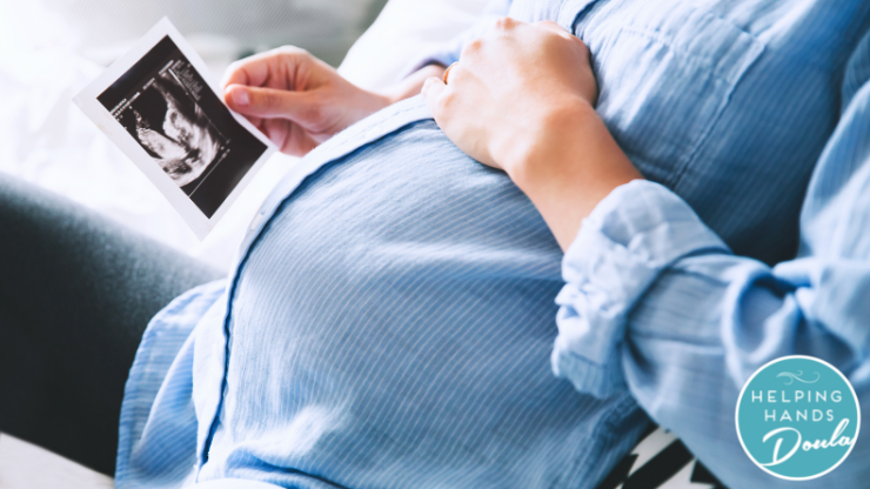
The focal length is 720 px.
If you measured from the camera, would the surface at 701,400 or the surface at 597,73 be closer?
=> The surface at 701,400.
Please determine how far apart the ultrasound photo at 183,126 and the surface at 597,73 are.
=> 220 mm.
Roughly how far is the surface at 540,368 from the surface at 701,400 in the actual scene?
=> 69 mm.
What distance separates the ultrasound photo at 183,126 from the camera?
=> 392 mm.
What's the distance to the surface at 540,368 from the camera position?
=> 289 mm.
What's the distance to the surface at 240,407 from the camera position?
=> 343 mm.
